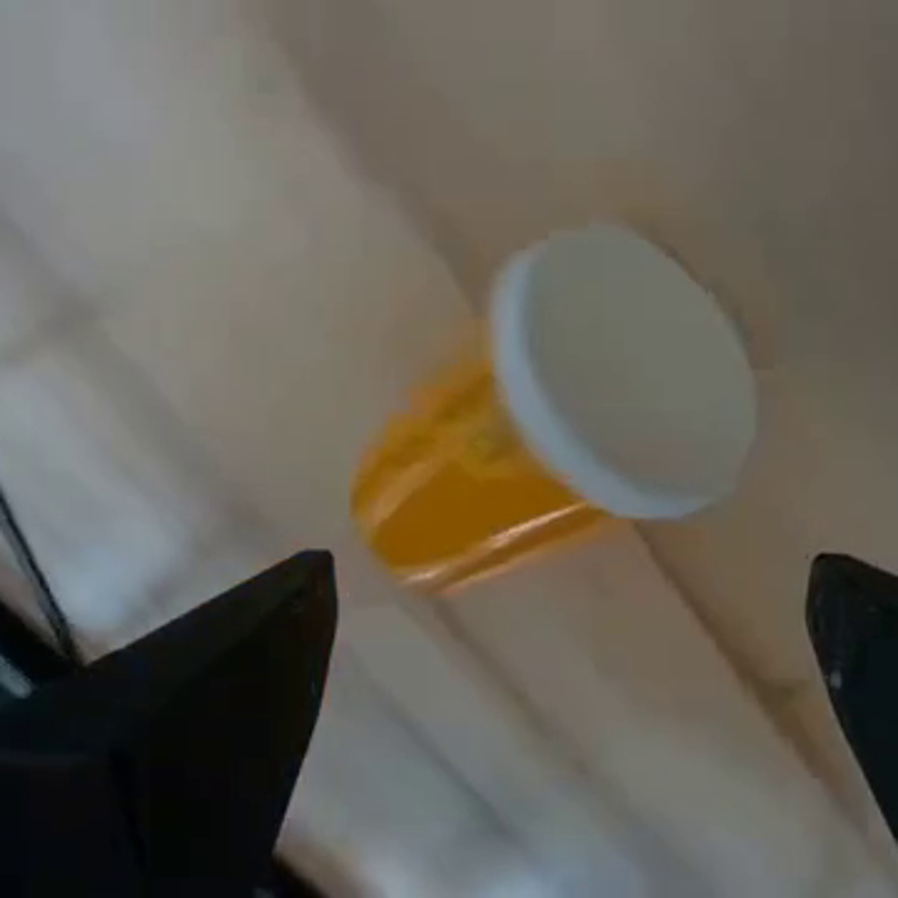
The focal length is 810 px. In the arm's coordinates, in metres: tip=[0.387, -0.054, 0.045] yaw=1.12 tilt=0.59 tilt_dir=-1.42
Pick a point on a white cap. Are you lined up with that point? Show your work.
White cap: at (622, 372)
Going straight down, the gripper lands at: (711, 401)
Offset right in the picture ≈ -0.005 m
Offset up in the picture ≈ 0.024 m
Picture right, in the arm's axes = (cos(yaw), sin(yaw)) = (cos(1.12), sin(1.12)) = (0.436, 0.900)
Picture up, in the arm's axes = (-sin(yaw), cos(yaw)) = (-0.900, 0.436)
Move = offset right · picture right + offset up · picture up = -0.005 · (0.436, 0.900) + 0.024 · (-0.900, 0.436) = (-0.024, 0.006) m
New position = tip + move = (0.387, -0.054) + (-0.024, 0.006) = (0.363, -0.048) m
Length of the move = √((-0.024)² + 0.006²) = 0.025 m
Lined up (within 0.02 m)? 0.025 ≥ 0.02, so no
